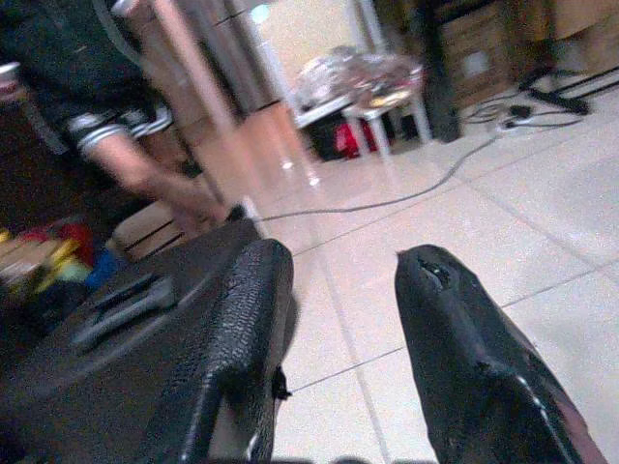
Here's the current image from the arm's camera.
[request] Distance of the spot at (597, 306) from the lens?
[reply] 780 millimetres or so.
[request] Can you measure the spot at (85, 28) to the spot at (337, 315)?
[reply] My estimate is 971 millimetres.
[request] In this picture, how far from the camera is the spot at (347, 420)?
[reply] It's roughly 791 millimetres from the lens.
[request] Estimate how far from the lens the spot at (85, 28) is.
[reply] Depth: 997 millimetres.
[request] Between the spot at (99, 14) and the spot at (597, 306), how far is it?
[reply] I get 1328 millimetres.
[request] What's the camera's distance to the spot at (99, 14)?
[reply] Estimated at 1007 millimetres.
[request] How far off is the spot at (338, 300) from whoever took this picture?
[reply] It's roughly 1087 millimetres from the lens.
